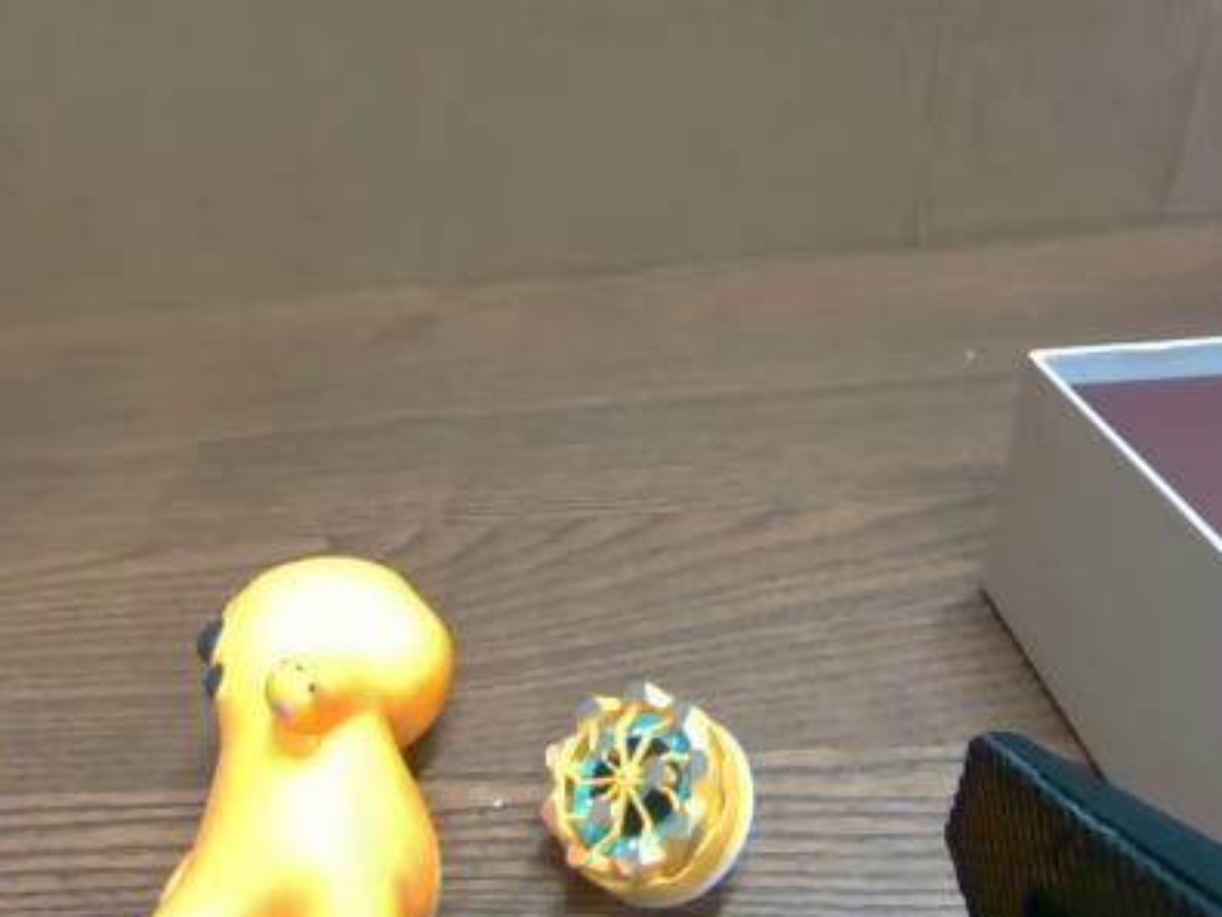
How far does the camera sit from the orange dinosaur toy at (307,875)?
20.3 centimetres

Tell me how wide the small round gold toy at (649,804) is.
5.0 centimetres

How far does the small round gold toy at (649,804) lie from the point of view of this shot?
24.6 centimetres

